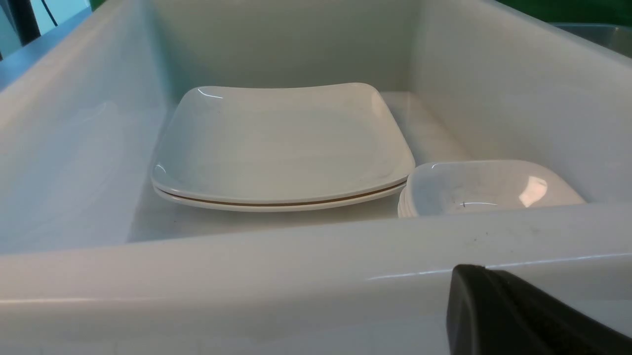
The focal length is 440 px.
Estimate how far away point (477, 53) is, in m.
0.450
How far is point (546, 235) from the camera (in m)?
0.155
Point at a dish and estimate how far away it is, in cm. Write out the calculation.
Pixel: (303, 144)
Edges: (158, 147), (405, 141)
Span in pixels = sqrt((405 - 158)^2 + (147 - 141)^2) = 247 px
Real span ≈ 24.2 cm
Depth = focal length * real span / span in pixels = 440 * 24.2 / 247 = 43.1 cm
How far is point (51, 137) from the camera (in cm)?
26.0
